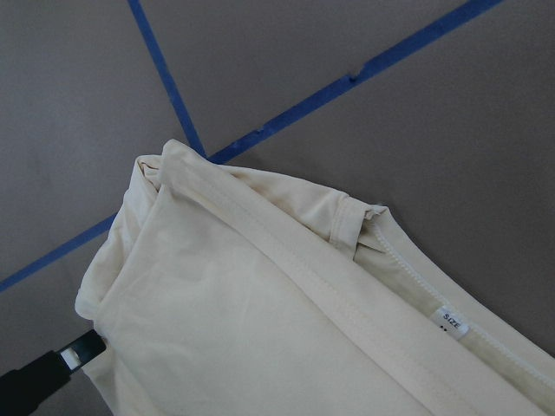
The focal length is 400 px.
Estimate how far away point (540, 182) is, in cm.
21.8
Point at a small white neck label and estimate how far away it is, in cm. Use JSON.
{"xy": [444, 318], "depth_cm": 24.2}
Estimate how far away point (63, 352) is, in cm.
32.3
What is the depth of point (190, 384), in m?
0.318
